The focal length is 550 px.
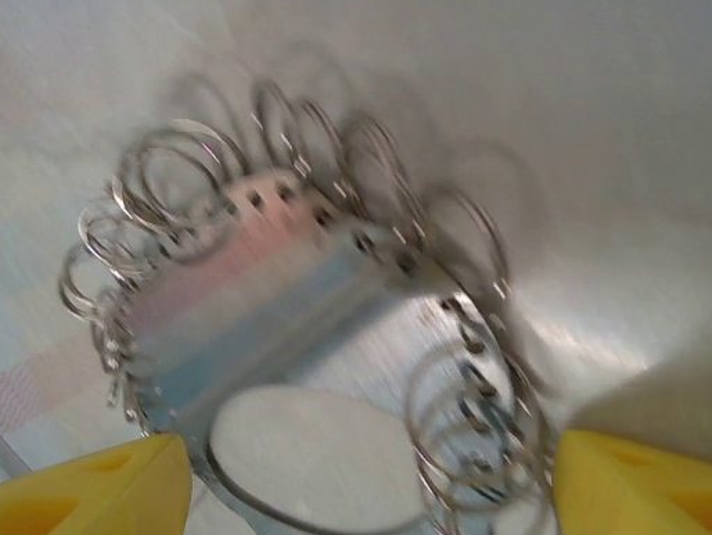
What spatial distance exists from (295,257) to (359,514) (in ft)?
0.252

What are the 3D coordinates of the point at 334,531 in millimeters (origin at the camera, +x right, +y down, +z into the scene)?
(-6, 78, 163)

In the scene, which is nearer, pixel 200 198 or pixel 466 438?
pixel 466 438

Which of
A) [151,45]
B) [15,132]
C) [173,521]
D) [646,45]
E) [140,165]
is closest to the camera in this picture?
[646,45]

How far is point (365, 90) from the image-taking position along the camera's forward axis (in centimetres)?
8.9

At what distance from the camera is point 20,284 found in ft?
0.877

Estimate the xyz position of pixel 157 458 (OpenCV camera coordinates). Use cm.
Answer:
(-3.0, 2.8, 8.2)

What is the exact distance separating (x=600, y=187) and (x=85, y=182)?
155 mm

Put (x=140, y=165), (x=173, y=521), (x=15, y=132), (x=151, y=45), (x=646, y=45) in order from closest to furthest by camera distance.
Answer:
(x=646, y=45) → (x=173, y=521) → (x=151, y=45) → (x=140, y=165) → (x=15, y=132)

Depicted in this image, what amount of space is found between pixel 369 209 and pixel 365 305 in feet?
0.071

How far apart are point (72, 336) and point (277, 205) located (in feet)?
0.588

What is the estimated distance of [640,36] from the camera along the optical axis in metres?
0.061

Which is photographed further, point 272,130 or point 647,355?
point 272,130

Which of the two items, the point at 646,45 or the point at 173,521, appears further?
the point at 173,521

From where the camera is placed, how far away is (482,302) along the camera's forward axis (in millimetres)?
92

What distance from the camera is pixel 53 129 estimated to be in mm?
170

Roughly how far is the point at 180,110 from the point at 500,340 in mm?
86

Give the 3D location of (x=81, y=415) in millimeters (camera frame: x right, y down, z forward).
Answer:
(-149, 80, 296)

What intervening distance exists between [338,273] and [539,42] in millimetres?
59

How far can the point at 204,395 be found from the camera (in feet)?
0.586

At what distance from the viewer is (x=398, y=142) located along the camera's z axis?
8.9cm

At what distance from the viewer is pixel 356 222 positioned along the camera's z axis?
0.101m

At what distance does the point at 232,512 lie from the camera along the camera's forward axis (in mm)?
210
